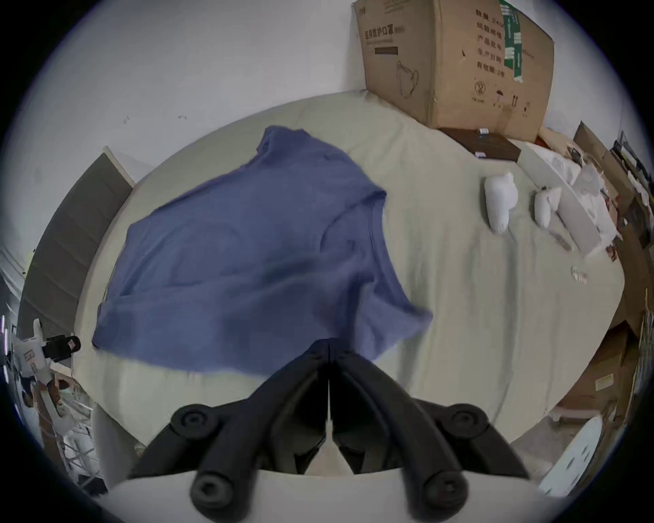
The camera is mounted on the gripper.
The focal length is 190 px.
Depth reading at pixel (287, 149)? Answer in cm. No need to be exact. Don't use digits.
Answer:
thirty-four centimetres
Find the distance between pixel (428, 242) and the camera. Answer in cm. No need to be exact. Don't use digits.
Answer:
twenty-one centimetres
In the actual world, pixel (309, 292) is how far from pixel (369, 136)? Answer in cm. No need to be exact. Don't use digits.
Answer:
thirty-six centimetres
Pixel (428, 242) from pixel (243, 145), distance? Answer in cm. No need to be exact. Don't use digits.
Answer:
fifty-four centimetres
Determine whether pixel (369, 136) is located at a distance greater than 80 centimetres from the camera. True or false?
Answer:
false
